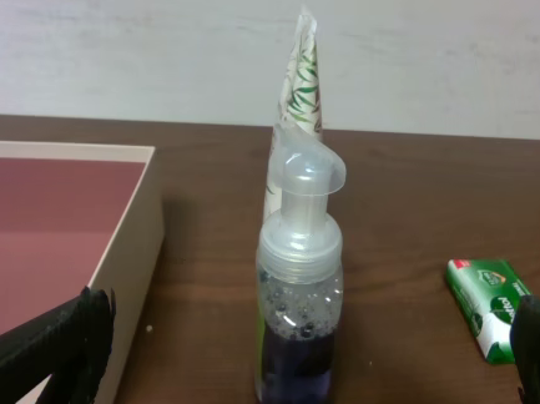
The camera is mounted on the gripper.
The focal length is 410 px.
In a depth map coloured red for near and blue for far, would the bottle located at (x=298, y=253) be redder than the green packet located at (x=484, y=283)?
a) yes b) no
a
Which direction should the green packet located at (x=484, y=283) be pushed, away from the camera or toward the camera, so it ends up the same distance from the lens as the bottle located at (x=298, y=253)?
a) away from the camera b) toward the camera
b
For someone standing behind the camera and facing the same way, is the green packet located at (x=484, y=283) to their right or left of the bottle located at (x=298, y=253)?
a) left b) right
b
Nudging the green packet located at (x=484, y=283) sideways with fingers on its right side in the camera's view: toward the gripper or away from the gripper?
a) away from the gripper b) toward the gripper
b
